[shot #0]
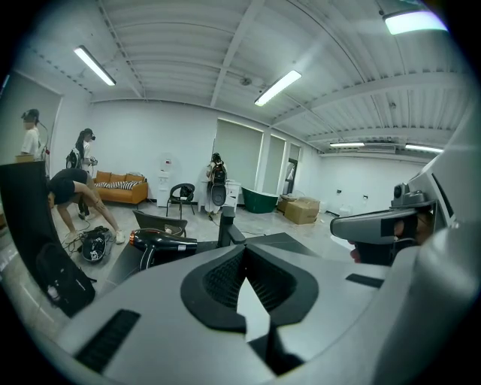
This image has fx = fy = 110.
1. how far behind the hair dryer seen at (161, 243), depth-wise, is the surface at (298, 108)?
roughly 197 cm
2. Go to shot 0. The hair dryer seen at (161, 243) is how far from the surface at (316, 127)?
roughly 430 cm
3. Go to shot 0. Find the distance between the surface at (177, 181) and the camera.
roughly 277 cm
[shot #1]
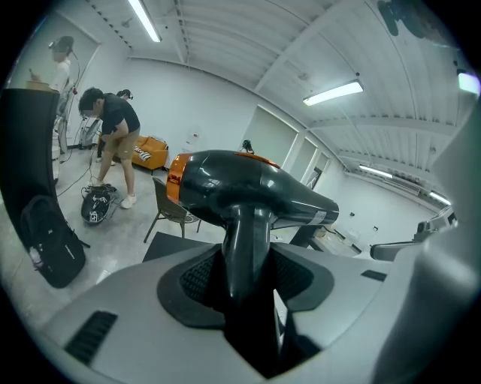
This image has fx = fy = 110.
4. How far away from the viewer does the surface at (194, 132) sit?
roughly 225 cm
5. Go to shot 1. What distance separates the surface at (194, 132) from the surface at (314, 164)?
roughly 391 cm
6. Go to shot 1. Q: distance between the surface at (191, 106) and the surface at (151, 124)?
roughly 109 cm
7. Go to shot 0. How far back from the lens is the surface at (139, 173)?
roughly 231 cm
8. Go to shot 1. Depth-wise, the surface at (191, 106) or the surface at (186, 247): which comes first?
the surface at (186, 247)
